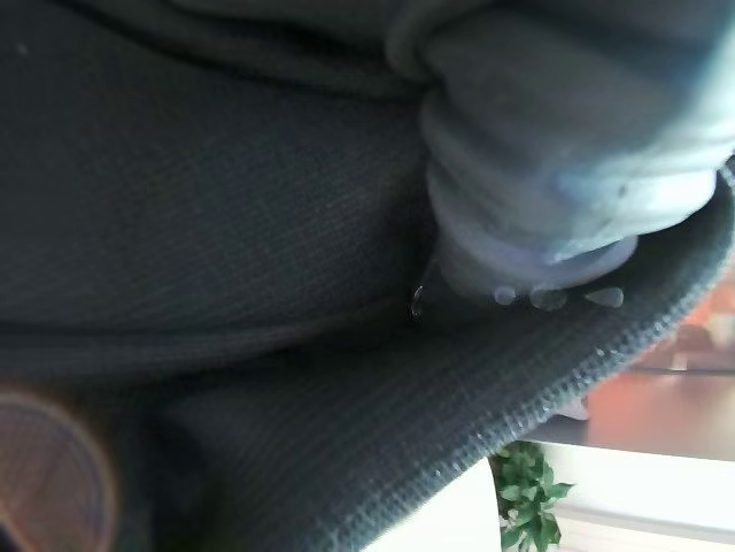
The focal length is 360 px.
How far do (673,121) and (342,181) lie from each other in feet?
0.149

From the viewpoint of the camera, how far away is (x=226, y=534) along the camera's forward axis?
0.197 ft

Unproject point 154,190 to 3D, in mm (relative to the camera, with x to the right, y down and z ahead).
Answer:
(-37, -18, 61)

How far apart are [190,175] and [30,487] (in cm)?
6.2

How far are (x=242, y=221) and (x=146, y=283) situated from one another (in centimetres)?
1.9

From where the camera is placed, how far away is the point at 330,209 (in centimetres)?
6.3

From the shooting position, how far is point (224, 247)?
63mm

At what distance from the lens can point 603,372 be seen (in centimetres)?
5.9

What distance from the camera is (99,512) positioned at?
0.215 ft

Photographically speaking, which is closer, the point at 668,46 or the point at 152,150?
the point at 668,46

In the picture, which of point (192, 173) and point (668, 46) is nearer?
point (668, 46)

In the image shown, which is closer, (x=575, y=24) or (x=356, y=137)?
(x=575, y=24)

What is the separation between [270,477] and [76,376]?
0.039 meters

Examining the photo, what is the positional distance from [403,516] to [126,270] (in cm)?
6.0

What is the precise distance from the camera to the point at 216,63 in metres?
0.061

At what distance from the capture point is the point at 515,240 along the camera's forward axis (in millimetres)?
60

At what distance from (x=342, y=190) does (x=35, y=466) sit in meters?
0.074

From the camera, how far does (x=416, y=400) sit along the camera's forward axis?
6.1 centimetres

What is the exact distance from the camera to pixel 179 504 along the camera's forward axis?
6.5 centimetres

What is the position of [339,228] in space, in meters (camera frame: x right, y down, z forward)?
(-0.007, -0.012, 0.064)

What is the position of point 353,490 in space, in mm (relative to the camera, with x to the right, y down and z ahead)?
(-4, 30, 56)
